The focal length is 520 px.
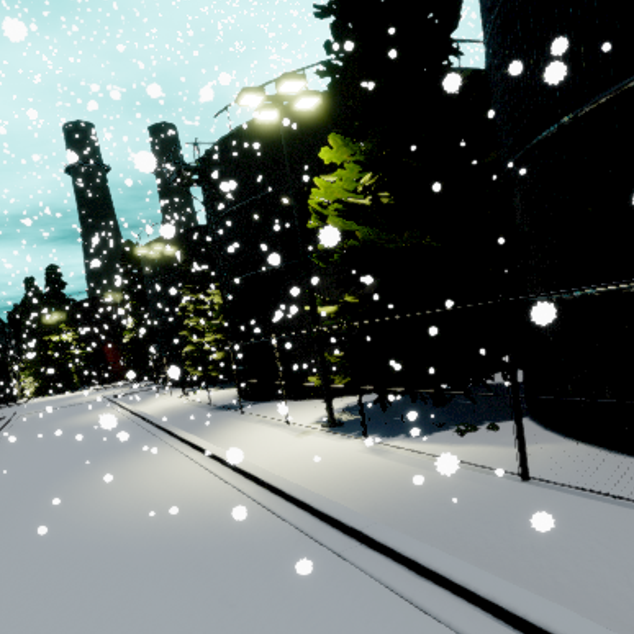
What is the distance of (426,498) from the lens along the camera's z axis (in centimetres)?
863

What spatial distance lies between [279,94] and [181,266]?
2498 cm

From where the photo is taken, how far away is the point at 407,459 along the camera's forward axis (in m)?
11.1

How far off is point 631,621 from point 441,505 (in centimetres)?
357

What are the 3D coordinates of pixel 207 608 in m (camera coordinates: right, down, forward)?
(-1.39, 3.69, 6.12)

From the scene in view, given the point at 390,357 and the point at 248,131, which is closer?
the point at 390,357

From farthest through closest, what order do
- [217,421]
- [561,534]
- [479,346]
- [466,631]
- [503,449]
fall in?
1. [217,421]
2. [479,346]
3. [503,449]
4. [561,534]
5. [466,631]

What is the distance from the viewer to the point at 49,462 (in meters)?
18.6

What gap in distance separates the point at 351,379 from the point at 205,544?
372 inches

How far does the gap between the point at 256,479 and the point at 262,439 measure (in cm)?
539

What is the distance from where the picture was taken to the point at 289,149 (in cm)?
1647

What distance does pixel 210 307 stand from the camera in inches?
1522

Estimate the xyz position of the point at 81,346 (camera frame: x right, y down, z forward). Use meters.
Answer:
(-32.38, 4.53, 71.94)

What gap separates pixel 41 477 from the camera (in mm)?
16115

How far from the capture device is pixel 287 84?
15.6m

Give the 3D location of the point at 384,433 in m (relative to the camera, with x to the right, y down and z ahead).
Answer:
(1.84, 3.26, 14.05)

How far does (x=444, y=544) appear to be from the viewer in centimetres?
718

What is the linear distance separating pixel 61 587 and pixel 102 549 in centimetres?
135

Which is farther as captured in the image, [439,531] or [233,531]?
[233,531]

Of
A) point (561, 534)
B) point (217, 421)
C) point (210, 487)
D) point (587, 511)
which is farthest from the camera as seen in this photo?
point (217, 421)

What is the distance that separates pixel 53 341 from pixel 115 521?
6857 centimetres

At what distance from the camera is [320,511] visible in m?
8.34
